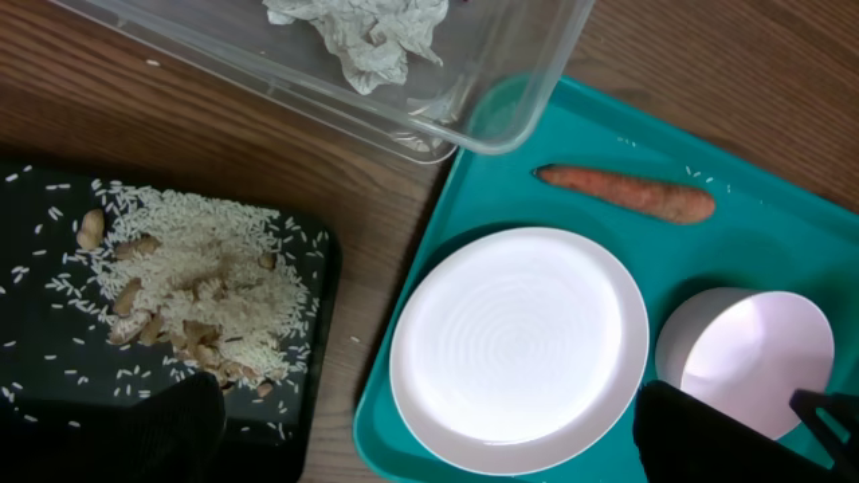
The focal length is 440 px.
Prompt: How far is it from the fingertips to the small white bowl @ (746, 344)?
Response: Approximately 357 millimeters.

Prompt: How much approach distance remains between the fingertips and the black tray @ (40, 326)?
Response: Looks like 145 millimeters.

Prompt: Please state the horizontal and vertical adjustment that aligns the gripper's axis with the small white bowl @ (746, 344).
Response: Aligning the claw with the small white bowl @ (746, 344) in the end effector's frame takes 252 millimeters to the right and 151 millimeters down.

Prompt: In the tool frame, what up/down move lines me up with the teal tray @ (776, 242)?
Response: The up/down offset of the teal tray @ (776, 242) from the tool axis, in the gripper frame, is 75 millimeters down.

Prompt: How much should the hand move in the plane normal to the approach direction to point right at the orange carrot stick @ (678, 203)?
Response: It's 164 millimeters to the right and 31 millimeters down.

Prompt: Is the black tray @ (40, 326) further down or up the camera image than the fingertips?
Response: In the camera image, the black tray @ (40, 326) appears further up.

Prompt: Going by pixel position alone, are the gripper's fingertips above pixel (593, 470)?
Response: Yes.

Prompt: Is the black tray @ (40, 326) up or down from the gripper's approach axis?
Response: In the gripper's frame, pointing straight at the black tray @ (40, 326) requires the gripper to move down.

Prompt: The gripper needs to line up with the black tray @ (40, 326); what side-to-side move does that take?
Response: 241 millimeters to the left or so.

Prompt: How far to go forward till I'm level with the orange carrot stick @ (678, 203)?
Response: Roughly 199 millimeters ahead of the tips.

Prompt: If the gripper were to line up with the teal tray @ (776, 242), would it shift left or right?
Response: Easy: right.

